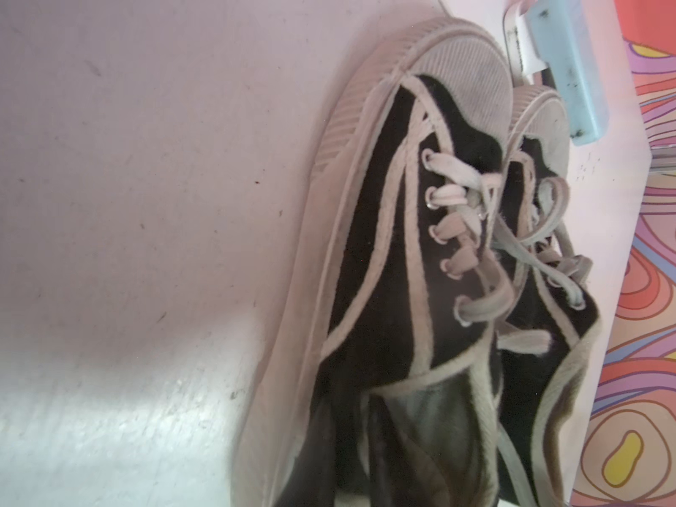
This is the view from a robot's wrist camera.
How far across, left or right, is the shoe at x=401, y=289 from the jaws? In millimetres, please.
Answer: 17 to the right
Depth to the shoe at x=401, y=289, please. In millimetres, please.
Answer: 92
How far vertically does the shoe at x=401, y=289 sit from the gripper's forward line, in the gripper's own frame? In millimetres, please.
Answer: 36 up
